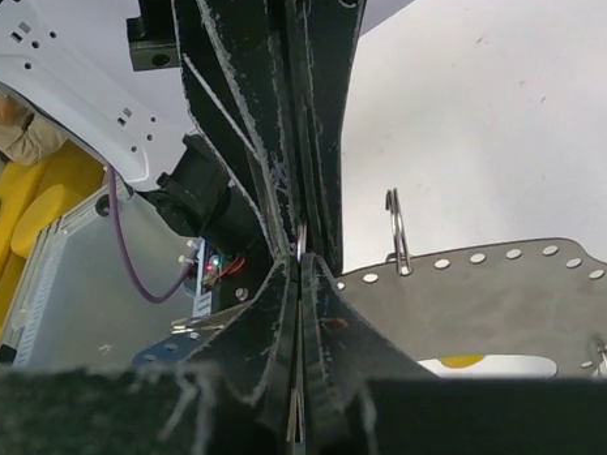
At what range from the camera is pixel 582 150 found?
0.442 m

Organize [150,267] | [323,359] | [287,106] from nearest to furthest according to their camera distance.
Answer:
[323,359]
[287,106]
[150,267]

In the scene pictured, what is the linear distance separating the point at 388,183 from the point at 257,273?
16.6 centimetres

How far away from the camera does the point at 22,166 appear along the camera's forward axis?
10.003ft

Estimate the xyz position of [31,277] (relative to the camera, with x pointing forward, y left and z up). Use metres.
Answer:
(0.987, 0.474, -0.086)

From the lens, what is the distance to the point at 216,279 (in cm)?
63.1

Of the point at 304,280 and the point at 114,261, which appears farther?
the point at 114,261

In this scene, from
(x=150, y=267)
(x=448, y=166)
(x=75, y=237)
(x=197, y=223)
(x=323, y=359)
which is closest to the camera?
(x=323, y=359)

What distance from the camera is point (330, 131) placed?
14.9 centimetres

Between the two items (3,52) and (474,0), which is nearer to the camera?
(3,52)

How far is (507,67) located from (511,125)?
0.264ft

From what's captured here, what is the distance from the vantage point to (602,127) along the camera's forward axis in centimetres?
44.3

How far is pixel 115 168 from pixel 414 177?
0.290 metres

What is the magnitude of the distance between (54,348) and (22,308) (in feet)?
0.607

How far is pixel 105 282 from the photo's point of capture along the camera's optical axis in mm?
814

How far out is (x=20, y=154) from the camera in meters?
2.933

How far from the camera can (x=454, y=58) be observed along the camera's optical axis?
60.3cm

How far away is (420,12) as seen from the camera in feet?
2.278

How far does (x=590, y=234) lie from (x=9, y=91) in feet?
1.614

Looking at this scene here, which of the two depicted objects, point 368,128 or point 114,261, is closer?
point 368,128

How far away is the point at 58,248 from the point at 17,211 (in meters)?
1.956

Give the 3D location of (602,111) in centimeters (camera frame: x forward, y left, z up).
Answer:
(45.1, -24.3, 9.5)

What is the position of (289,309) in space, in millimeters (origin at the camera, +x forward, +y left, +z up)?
(103, 3, -15)
